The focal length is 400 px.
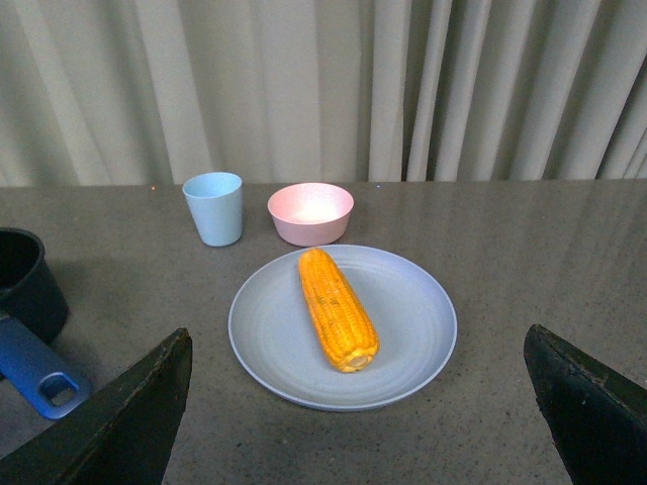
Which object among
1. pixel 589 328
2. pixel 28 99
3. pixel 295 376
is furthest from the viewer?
pixel 28 99

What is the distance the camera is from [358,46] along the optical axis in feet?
2.004

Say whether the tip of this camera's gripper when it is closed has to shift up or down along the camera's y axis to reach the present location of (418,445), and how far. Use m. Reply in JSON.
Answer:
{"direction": "down", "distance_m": 0.133}

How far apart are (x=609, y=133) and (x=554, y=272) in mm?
329

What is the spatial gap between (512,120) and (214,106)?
1.661 feet

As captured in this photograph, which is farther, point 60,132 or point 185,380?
point 60,132

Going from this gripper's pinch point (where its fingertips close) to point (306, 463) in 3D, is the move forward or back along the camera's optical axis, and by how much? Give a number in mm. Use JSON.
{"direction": "forward", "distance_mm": 203}

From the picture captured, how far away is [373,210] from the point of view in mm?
633

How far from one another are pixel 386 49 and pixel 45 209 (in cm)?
59.1

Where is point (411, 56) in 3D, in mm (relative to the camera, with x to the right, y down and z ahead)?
(134, -291, 609)

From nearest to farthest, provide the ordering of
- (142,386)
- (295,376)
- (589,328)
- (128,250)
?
(142,386) < (295,376) < (589,328) < (128,250)

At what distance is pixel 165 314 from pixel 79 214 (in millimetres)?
312

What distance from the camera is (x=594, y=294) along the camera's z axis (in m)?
0.465

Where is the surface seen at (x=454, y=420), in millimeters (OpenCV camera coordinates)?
(108, 144, 331)

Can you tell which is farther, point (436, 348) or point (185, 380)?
point (436, 348)

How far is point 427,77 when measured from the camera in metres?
0.612

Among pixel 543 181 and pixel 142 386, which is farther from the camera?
pixel 543 181

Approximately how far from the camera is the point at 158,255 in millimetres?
538

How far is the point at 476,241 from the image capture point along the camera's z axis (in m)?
0.557

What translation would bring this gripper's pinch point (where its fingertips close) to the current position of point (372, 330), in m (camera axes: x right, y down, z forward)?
(0.036, 0.053, 0.261)

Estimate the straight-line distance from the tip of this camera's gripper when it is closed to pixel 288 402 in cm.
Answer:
27.3

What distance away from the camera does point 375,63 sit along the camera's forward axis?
60.9cm

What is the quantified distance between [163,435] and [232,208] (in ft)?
1.494

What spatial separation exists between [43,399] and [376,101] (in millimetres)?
572

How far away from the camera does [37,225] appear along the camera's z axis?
1.981 ft

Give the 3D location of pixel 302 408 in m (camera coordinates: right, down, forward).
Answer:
(-0.018, 0.138, 0.342)

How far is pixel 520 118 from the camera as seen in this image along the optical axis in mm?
697
